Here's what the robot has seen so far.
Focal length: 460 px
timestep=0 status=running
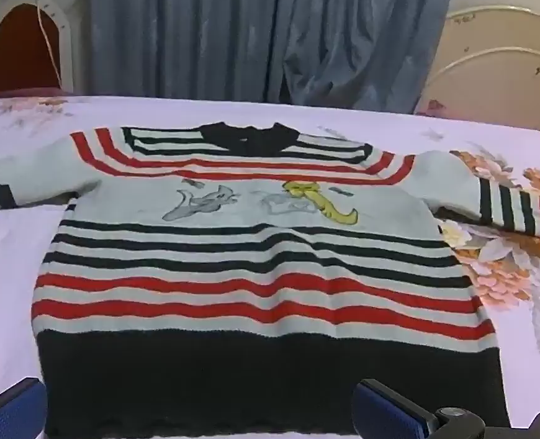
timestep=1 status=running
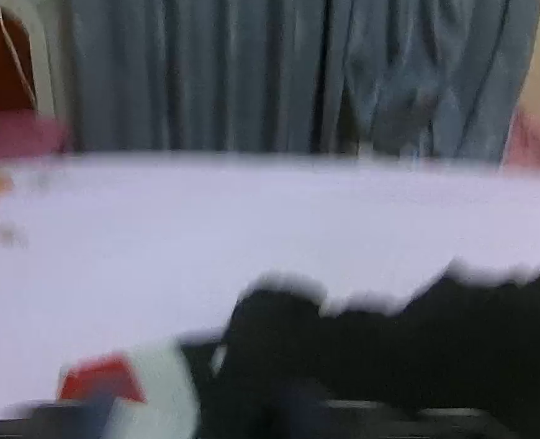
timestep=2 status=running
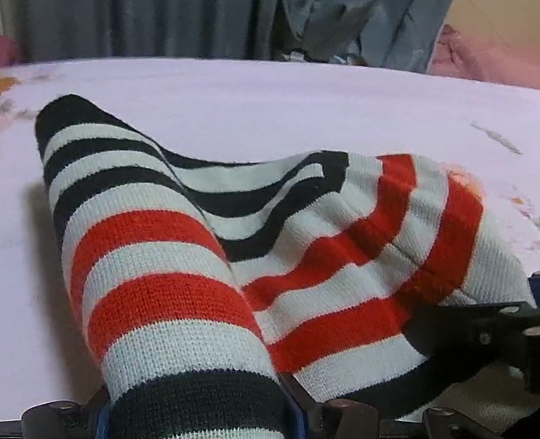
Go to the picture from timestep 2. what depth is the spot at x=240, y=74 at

449 mm.

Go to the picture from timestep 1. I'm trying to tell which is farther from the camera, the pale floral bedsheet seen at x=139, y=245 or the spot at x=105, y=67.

The spot at x=105, y=67.

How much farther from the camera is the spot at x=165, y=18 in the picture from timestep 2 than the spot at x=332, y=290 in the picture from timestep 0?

754 mm.

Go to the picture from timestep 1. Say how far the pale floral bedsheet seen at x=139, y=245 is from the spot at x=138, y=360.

101 mm.

